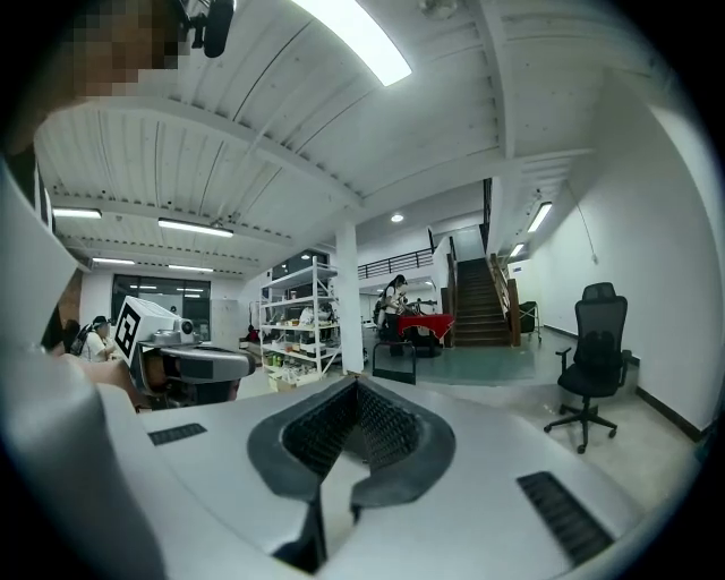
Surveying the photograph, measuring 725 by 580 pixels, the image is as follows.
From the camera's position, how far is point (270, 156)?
4.209ft

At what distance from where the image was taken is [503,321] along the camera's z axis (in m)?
3.126

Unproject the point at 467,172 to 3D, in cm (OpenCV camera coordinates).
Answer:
(126.5, -141.5, 155.6)

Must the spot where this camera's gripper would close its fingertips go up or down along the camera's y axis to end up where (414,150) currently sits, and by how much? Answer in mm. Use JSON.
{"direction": "up", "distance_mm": 1633}

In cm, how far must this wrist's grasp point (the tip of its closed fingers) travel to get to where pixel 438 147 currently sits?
230.7

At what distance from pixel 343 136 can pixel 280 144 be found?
2.118 ft

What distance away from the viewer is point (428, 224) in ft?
25.968

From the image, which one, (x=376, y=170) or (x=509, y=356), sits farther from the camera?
(x=509, y=356)

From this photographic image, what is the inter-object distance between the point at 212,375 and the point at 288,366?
134.96 inches

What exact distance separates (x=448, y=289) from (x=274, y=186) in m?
3.657

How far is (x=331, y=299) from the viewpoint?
2554 mm

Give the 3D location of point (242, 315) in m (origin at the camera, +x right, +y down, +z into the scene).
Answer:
(-4.215, 0.786, 5.534)

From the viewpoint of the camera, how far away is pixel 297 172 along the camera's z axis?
1.560 meters

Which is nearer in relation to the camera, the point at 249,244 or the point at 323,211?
the point at 323,211

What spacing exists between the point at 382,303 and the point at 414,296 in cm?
580.8

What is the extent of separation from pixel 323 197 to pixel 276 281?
5.405 ft

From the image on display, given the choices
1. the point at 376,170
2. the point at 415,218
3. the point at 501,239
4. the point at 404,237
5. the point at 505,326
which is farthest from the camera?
the point at 404,237

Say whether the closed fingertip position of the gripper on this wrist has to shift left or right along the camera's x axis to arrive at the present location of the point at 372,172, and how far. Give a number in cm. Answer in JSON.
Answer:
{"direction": "right", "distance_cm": 17.3}

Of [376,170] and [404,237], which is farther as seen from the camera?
[404,237]

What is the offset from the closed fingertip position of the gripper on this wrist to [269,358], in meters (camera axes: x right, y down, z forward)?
(-1.824, 1.267, 3.044)

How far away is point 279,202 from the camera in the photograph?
227.7cm

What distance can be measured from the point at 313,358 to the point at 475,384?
2.012m

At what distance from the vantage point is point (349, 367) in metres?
2.398

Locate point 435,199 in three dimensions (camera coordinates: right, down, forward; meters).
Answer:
(3.271, -4.012, 6.419)

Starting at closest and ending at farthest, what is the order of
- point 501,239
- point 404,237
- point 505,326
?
point 505,326
point 501,239
point 404,237

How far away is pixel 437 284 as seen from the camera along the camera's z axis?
11.804 feet

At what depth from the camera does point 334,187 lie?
1.934 metres
